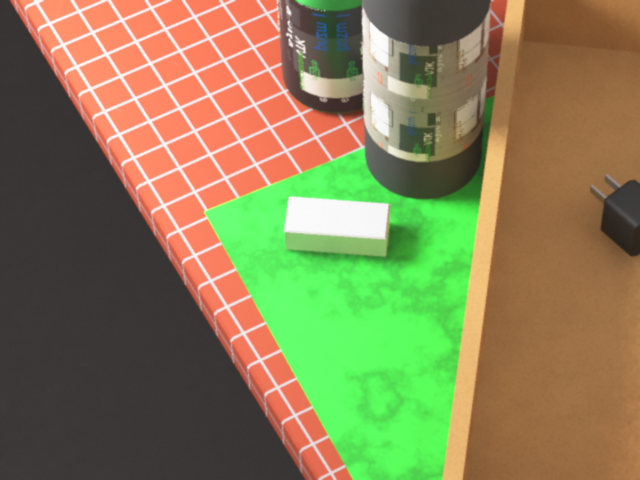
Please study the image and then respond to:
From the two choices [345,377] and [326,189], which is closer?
[345,377]

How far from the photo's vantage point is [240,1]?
140.9cm

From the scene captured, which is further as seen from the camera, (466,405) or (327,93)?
(327,93)

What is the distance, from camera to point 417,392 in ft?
4.01

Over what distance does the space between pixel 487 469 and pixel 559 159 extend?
23.2cm

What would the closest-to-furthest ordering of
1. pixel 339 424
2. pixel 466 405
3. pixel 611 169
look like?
pixel 466 405
pixel 339 424
pixel 611 169

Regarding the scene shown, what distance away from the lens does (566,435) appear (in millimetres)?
1200

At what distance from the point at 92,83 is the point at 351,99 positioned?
17.7 cm

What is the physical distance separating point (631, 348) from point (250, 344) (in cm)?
23.1

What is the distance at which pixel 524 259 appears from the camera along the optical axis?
127.3 cm

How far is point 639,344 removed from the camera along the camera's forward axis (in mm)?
1235

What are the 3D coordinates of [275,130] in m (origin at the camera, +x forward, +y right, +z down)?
(1.343, -0.029, -0.072)

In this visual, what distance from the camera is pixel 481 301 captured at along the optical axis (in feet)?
3.84

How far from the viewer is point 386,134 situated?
126.4cm

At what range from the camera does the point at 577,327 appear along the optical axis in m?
1.24

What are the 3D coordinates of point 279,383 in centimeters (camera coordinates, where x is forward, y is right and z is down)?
(123.1, -2.4, 8.6)

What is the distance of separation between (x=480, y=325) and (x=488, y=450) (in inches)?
3.26
